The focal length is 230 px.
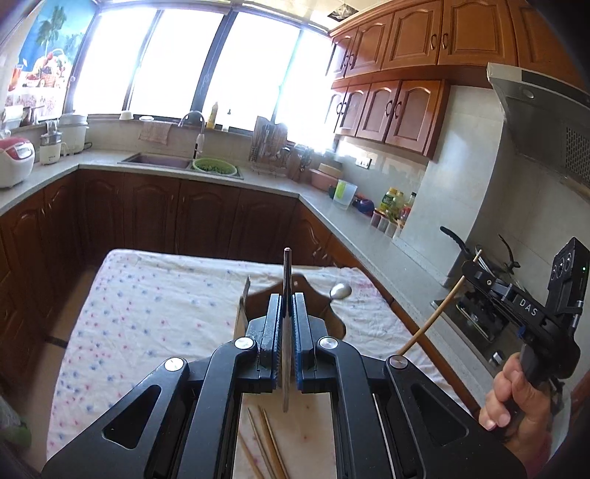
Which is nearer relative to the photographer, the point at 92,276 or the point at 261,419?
the point at 261,419

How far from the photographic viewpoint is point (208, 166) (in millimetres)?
1356

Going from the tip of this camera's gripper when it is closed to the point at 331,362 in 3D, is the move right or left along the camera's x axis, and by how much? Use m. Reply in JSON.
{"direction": "right", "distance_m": 0.017}

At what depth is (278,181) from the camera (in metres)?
1.524

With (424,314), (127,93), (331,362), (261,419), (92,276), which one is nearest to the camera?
(331,362)

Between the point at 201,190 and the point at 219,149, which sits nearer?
the point at 201,190

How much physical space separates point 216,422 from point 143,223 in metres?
1.415

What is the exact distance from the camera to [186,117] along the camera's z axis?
4.737 ft

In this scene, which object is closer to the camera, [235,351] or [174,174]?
[235,351]

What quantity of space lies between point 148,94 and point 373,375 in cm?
215.7

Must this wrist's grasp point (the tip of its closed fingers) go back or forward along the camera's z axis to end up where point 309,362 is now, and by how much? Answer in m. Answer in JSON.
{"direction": "back", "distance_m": 0.059}

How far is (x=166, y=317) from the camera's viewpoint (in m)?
0.375

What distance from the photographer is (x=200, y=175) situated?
116.9cm

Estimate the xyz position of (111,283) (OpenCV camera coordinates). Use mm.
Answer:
(-376, 91, 388)

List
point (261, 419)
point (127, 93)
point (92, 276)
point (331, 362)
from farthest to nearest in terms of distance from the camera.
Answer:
point (127, 93), point (92, 276), point (261, 419), point (331, 362)

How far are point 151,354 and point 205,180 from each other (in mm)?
1059

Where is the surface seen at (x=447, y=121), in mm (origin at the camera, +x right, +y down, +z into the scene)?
(744, -551, 729)

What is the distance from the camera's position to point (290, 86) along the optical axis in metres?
1.667

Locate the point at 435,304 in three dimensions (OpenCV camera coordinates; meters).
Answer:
(0.468, 0.195, 0.573)

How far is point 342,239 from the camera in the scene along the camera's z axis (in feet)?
3.018

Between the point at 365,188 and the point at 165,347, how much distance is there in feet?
5.339

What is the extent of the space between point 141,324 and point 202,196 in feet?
3.276

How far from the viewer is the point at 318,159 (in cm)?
186.0

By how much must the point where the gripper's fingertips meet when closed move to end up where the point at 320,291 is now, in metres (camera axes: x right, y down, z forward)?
(0.099, 0.099, 0.469)

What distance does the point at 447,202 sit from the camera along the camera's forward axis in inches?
29.87

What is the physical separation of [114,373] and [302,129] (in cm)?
209.1

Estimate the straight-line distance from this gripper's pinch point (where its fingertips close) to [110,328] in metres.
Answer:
0.371
